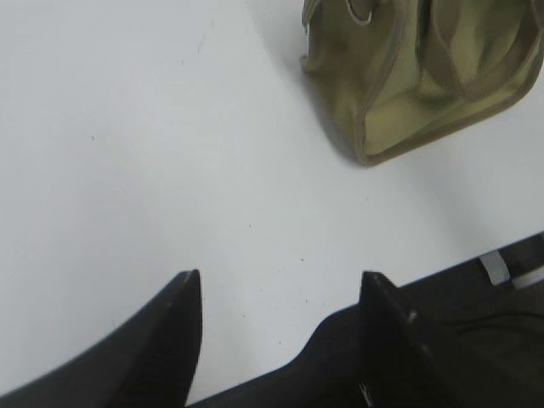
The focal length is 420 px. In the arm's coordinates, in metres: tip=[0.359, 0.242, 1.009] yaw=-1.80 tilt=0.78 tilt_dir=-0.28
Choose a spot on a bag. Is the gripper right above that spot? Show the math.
Bag: at (403, 72)
Going straight down, the gripper lands at: (260, 348)
Error right in the image: about 0.108 m
Error up in the image: about 0.203 m
Image right, in the arm's axes = (cos(yaw), sin(yaw)) = (cos(-1.80), sin(-1.80)) = (-0.227, -0.974)
Image up, in the arm's axes = (-sin(yaw), cos(yaw)) = (0.974, -0.227)
Move = error right * image right + error up * image up = 0.108 * (-0.227, -0.974) + 0.203 * (0.974, -0.227) = (0.173, -0.151) m
Target = tip + move = (0.359, 0.242) + (0.173, -0.151) = (0.532, 0.091) m
Distance to move = sqrt(0.173^2 + (-0.151)^2) = 0.230 m
Lined up (within 0.02 m)? 0.230 >= 0.02, so no
